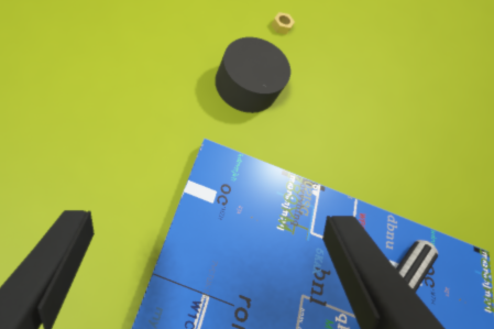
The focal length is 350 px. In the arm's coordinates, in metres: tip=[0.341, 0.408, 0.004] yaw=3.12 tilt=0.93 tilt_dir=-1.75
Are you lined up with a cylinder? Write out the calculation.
Cylinder: at (252, 74)
Going straight down, the gripper lands at: (172, 262)
Offset right in the image: about 0.046 m
Offset up in the image: about 0.126 m
Image right, in the arm's axes = (cos(yaw), sin(yaw)) = (cos(3.12), sin(3.12)) = (-1.000, 0.022)
Image up, in the arm's axes = (-sin(yaw), cos(yaw)) = (-0.022, -1.000)
Move = offset right * image right + offset up * image up = 0.046 * (-1.000, 0.022) + 0.126 * (-0.022, -1.000) = (-0.049, -0.125) m
Target = tip + move = (0.341, 0.408) + (-0.049, -0.125) = (0.292, 0.283) m
Length of the move = sqrt((-0.049)^2 + (-0.125)^2) = 0.134 m
Lined up (within 0.02 m)? 0.134 >= 0.02, so no
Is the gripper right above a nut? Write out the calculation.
Nut: at (282, 23)
Going straight down, the gripper lands at: (172, 262)
Offset right in the image: about 0.083 m
Offset up in the image: about 0.200 m
Image right, in the arm's axes = (cos(yaw), sin(yaw)) = (cos(3.12), sin(3.12)) = (-1.000, 0.022)
Image up, in the arm's axes = (-sin(yaw), cos(yaw)) = (-0.022, -1.000)
Move = offset right * image right + offset up * image up = 0.083 * (-1.000, 0.022) + 0.200 * (-0.022, -1.000) = (-0.087, -0.198) m
Target = tip + move = (0.341, 0.408) + (-0.087, -0.198) = (0.254, 0.210) m
Length of the move = sqrt((-0.087)^2 + (-0.198)^2) = 0.216 m
Lined up (within 0.02 m)? 0.216 >= 0.02, so no
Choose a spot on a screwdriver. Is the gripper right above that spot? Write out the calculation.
Screwdriver: at (414, 275)
Going straight down, the gripper lands at: (172, 262)
Offset right in the image: about 0.137 m
Offset up in the image: about -0.002 m
Image right, in the arm's axes = (cos(yaw), sin(yaw)) = (cos(3.12), sin(3.12)) = (-1.000, 0.022)
Image up, in the arm's axes = (-sin(yaw), cos(yaw)) = (-0.022, -1.000)
Move = offset right * image right + offset up * image up = 0.137 * (-1.000, 0.022) + (-0.002) * (-0.022, -1.000) = (-0.137, 0.005) m
Target = tip + move = (0.341, 0.408) + (-0.137, 0.005) = (0.204, 0.413) m
Length of the move = sqrt((-0.137)^2 + 0.005^2) = 0.137 m
Lined up (within 0.02 m)? 0.137 >= 0.02, so no
